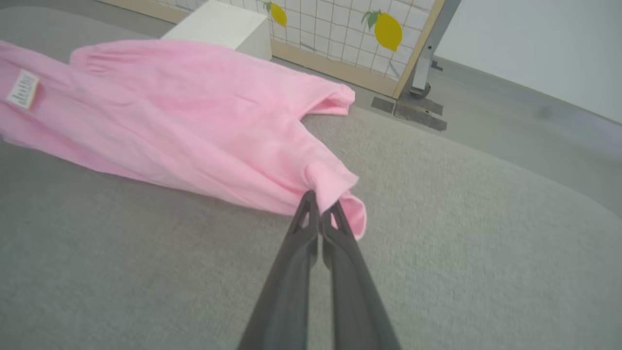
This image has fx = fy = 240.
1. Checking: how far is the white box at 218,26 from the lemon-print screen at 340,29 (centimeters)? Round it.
about 36 centimeters
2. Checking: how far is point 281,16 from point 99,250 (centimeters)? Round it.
about 76 centimeters
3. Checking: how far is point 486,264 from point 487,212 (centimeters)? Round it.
about 5 centimeters
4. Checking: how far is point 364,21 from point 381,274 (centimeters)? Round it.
about 66 centimeters
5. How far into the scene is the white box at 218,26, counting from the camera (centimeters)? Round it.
about 70 centimeters
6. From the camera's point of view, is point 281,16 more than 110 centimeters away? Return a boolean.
false
